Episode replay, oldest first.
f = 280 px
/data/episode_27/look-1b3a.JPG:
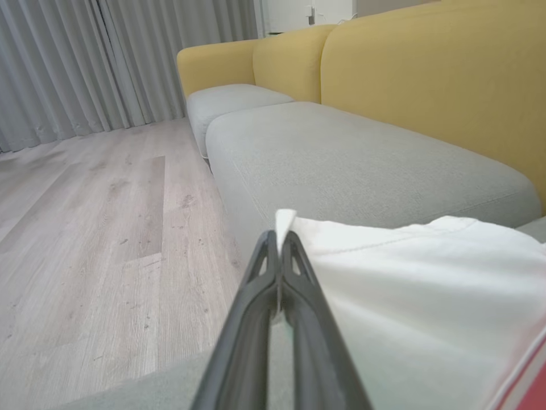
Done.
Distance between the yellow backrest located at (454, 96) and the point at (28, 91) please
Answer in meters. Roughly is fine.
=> Approx. 3.5 m.
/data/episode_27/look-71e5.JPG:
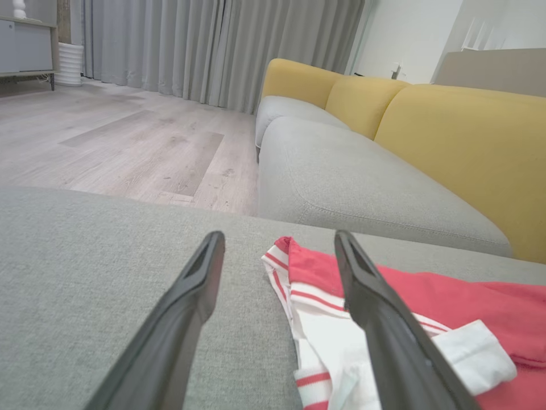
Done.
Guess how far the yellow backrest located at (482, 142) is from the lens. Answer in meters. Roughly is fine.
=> Approx. 0.8 m.
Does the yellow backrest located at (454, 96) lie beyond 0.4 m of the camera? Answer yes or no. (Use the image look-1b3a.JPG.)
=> Yes.
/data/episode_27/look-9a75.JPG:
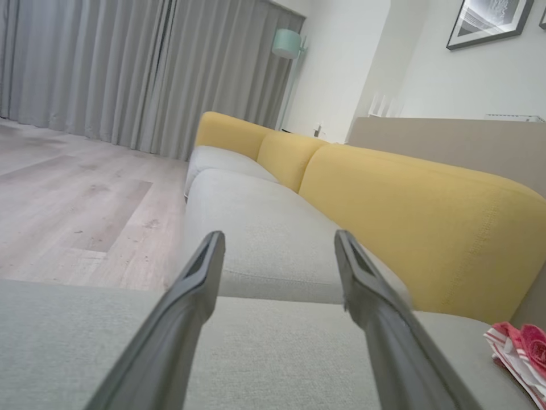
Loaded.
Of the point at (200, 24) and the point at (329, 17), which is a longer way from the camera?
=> The point at (200, 24).
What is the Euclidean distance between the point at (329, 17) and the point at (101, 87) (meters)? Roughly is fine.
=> Approx. 2.5 m.
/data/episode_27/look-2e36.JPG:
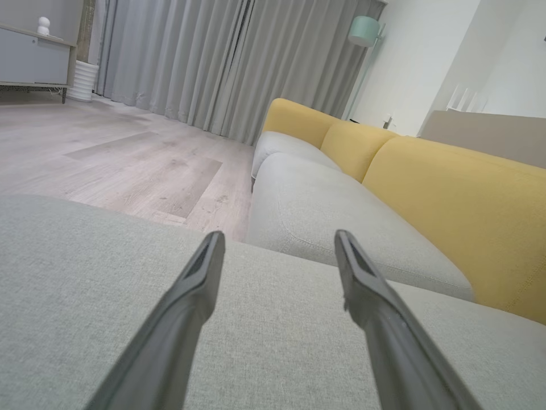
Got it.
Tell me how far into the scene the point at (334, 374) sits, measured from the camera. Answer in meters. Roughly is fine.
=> Approx. 0.2 m.
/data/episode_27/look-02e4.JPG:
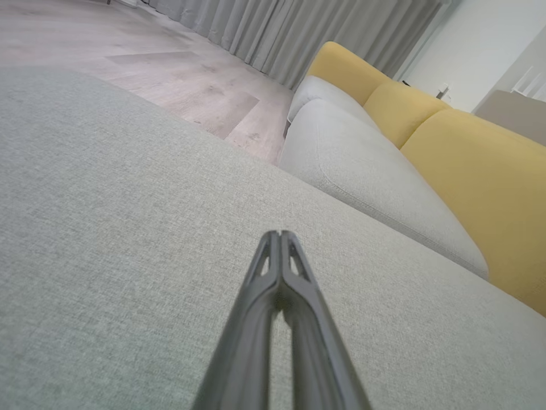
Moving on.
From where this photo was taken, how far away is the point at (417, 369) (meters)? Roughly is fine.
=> Approx. 0.2 m.
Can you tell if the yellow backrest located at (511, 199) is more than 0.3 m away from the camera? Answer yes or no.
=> Yes.
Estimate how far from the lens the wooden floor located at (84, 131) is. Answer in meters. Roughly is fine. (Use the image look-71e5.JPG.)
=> Approx. 1.6 m.
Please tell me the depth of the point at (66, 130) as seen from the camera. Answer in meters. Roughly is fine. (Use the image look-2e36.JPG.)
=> Approx. 1.8 m.
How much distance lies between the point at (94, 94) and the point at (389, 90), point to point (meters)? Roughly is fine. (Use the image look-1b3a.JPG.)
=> Approx. 3.0 m.
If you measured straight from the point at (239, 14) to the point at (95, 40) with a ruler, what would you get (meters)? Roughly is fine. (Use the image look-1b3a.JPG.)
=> Approx. 1.4 m.
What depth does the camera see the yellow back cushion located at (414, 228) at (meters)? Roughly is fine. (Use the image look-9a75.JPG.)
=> Approx. 0.8 m.
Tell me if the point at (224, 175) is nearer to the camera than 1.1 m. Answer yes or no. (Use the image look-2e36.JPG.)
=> No.
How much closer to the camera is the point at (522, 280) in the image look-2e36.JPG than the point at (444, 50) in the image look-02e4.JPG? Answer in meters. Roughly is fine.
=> 1.7 m.
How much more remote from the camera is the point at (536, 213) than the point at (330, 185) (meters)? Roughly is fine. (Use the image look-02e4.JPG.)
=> Approx. 0.1 m.
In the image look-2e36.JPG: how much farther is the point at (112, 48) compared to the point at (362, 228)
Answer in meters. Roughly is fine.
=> Approx. 2.5 m.
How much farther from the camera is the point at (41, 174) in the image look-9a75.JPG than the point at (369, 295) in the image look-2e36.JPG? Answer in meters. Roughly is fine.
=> 1.6 m.
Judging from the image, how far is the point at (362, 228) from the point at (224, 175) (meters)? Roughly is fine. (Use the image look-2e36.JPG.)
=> Approx. 1.4 m.
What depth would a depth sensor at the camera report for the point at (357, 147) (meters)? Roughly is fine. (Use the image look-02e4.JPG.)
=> Approx. 0.8 m.
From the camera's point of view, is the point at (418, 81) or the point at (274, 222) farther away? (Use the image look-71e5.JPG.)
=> The point at (418, 81).
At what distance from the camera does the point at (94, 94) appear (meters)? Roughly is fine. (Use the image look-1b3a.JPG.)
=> Approx. 2.8 m.
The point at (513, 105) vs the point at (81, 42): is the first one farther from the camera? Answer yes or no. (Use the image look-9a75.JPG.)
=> No.
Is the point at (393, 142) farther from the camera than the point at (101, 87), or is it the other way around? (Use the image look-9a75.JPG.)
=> The point at (101, 87).
